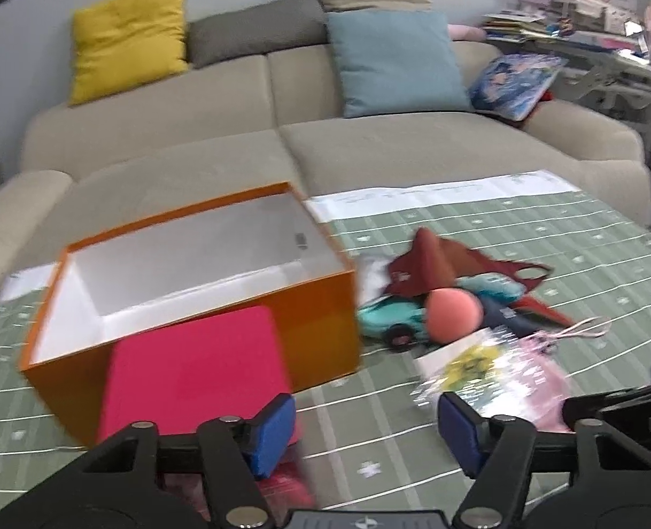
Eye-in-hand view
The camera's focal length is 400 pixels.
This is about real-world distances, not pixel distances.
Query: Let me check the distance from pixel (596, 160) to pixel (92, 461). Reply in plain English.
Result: About 46.0 inches.
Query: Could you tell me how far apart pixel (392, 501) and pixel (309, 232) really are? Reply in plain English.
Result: About 10.8 inches apart.
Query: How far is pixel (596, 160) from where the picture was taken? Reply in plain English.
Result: It's about 34.5 inches away.
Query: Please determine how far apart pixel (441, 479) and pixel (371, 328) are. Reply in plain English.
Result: Straight line: 6.3 inches.
